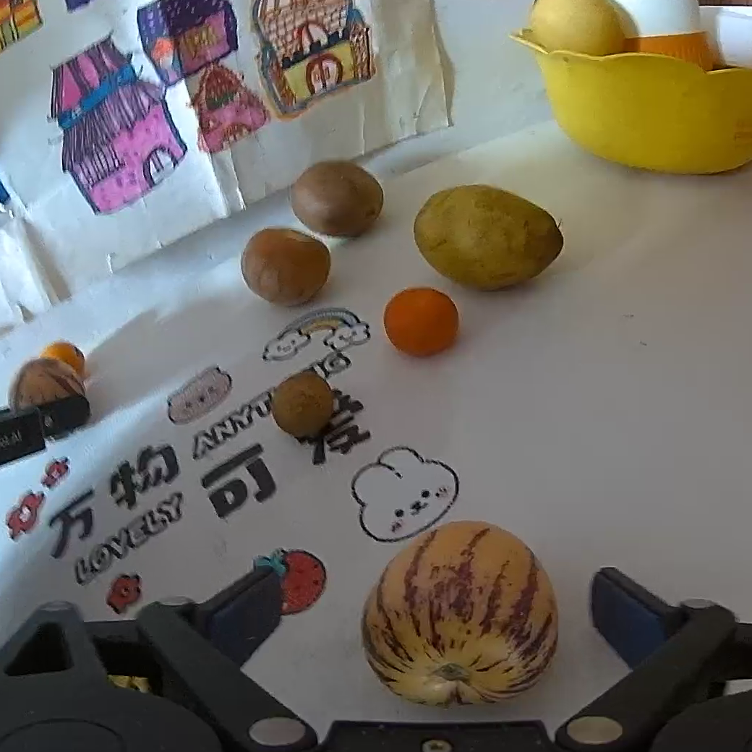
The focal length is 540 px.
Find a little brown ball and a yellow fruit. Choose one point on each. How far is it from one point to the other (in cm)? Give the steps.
Little brown ball: at (304, 399), depth: about 21.9 cm
Yellow fruit: at (460, 617), depth: about 12.3 cm
Offset in the image plane: about 8.5 cm
Depth offset = 21.9 - 12.3 = 9.6 cm
Distance = sqrt(offset in the image plane^2 + depth offset^2) = sqrt(8.5^2 + 9.6^2) = 12.8 cm
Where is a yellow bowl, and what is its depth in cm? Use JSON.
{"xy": [633, 108], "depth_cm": 27.3}
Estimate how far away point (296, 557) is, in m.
0.197
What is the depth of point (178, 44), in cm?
23.3
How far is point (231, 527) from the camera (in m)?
0.210
